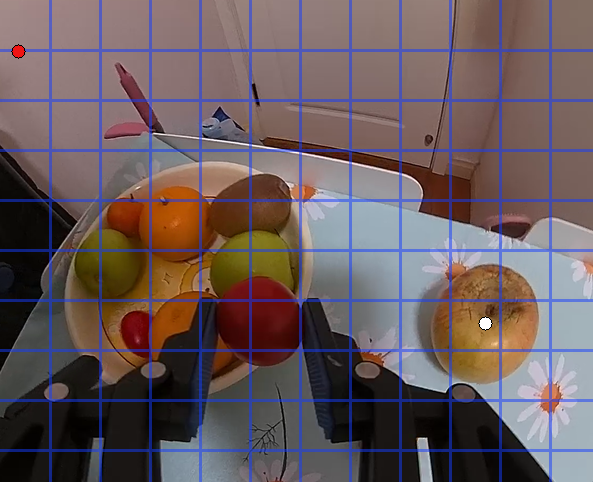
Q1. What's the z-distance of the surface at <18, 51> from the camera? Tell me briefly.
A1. 38.1 centimetres, roughly.

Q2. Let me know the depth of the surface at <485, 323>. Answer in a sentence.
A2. That's 14.9 centimetres.

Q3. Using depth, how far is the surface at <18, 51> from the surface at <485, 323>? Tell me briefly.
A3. Best guess: 80.1 centimetres.

